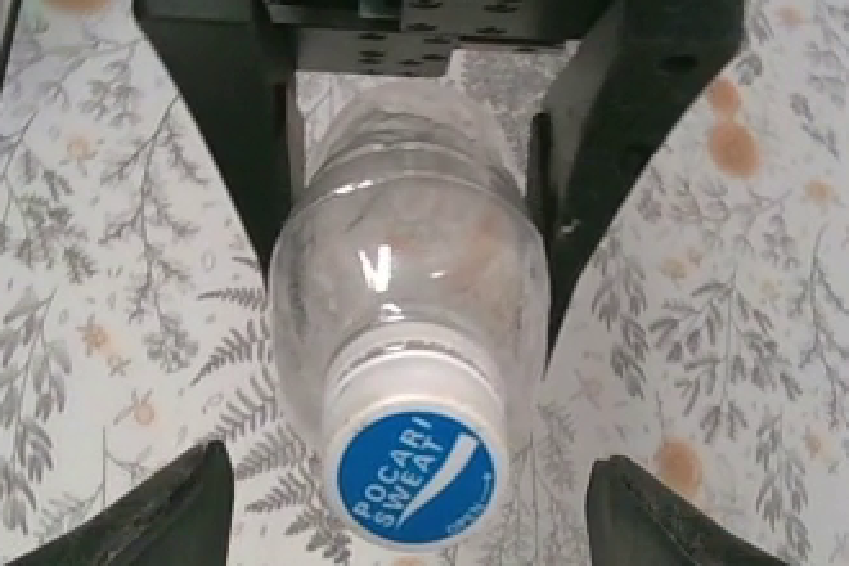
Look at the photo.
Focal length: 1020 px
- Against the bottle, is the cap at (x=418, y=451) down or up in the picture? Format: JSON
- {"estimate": "down"}
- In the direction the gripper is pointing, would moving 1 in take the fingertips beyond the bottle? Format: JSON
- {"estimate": false}
